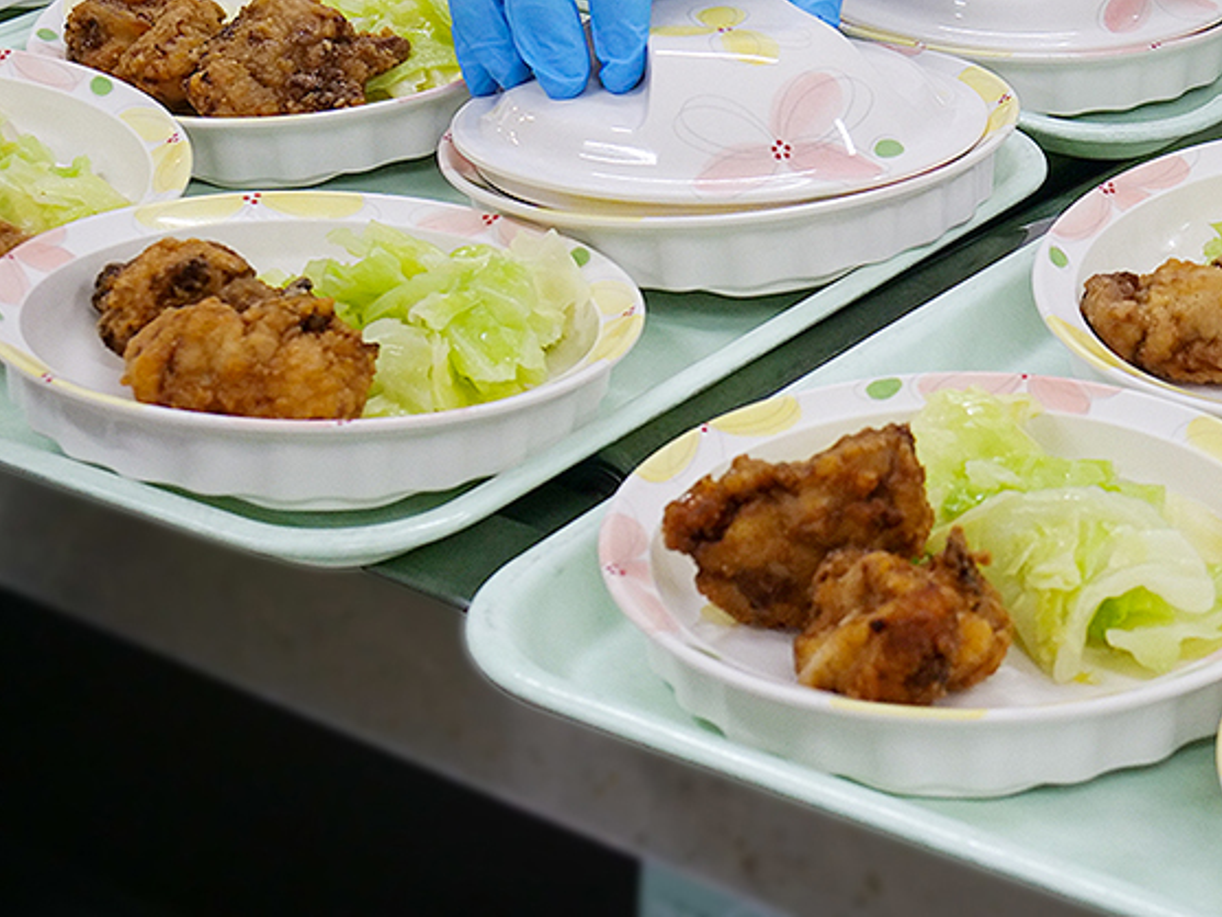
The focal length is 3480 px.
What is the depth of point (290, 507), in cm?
93.0
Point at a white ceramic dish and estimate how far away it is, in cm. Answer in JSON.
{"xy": [1005, 703], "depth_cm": 85.9}
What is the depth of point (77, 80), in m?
1.113
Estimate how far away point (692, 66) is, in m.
1.080
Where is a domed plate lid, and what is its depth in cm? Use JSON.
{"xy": [729, 115], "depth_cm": 106.9}
